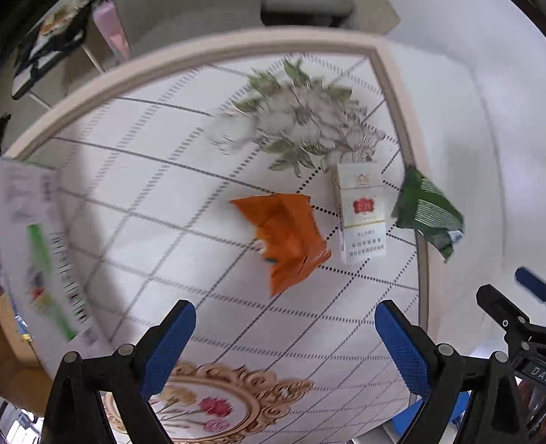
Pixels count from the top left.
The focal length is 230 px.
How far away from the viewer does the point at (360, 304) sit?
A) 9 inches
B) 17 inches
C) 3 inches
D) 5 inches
A)

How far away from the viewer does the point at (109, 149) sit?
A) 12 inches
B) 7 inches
B)

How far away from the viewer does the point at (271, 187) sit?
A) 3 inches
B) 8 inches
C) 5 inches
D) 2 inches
B)

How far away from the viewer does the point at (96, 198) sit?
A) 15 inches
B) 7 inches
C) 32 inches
B)

